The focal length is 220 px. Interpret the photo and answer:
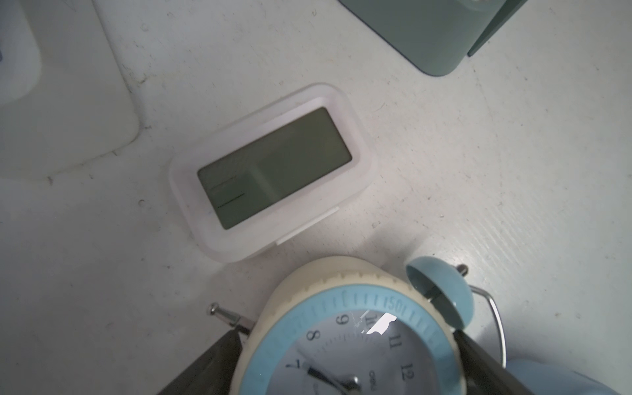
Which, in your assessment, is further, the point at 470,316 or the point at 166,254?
the point at 166,254

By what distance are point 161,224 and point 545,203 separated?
23.7cm

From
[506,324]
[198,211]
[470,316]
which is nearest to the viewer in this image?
[470,316]

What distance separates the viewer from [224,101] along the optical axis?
0.13 meters

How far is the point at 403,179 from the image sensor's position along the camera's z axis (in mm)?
137

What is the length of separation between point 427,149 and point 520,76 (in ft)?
0.29

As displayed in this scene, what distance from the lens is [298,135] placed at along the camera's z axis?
122mm

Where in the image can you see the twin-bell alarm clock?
(349,345)

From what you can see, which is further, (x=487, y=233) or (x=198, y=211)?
(x=487, y=233)

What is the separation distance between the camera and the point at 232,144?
4.66 inches

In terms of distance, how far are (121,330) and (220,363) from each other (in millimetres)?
82

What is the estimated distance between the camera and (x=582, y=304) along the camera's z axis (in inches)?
5.50

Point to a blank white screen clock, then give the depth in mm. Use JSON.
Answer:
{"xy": [274, 171], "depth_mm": 117}

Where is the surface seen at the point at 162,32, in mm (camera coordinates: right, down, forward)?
(-98, -97, 134)

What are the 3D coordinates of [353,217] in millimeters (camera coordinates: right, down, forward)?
(18, 8, 131)

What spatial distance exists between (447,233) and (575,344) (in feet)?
0.34

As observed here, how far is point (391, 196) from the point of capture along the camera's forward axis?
135mm

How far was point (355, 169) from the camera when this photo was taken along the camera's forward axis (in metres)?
0.12

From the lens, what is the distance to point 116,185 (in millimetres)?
122
